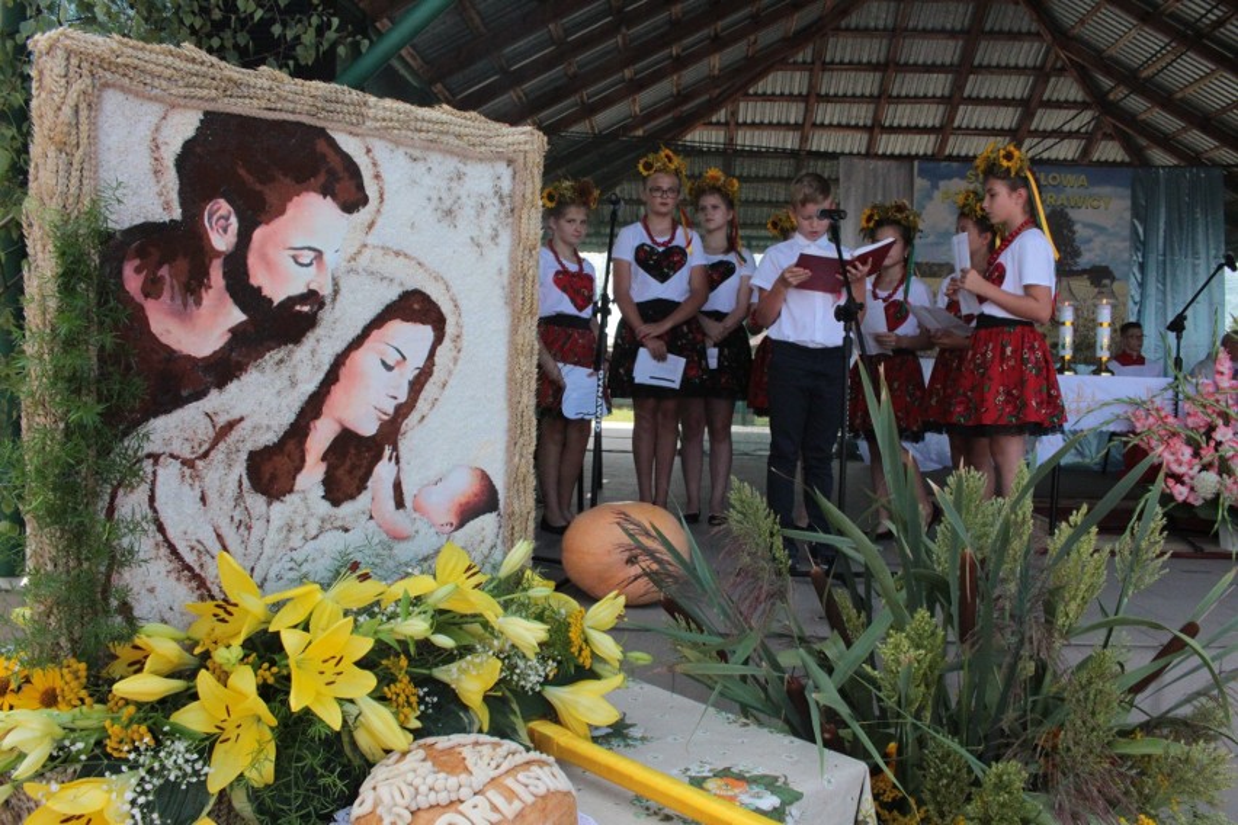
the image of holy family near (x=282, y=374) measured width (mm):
1041
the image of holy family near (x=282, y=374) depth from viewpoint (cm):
320
